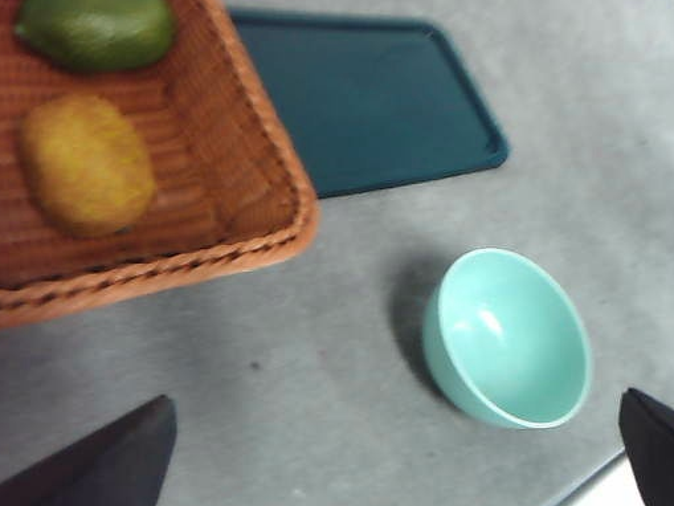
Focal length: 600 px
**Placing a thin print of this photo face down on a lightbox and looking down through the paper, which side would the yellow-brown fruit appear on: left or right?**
right

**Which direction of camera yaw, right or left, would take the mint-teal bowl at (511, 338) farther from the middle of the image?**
left

